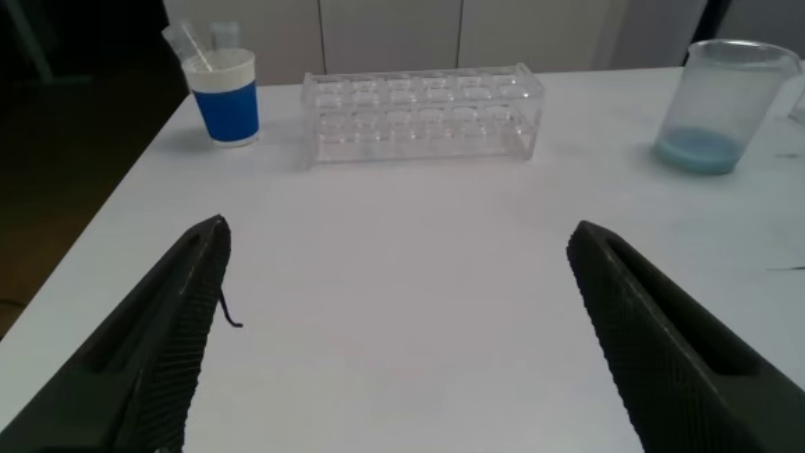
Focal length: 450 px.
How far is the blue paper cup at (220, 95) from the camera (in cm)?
49.8
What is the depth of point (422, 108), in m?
0.449
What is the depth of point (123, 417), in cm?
6.4
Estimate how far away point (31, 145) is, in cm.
231.0
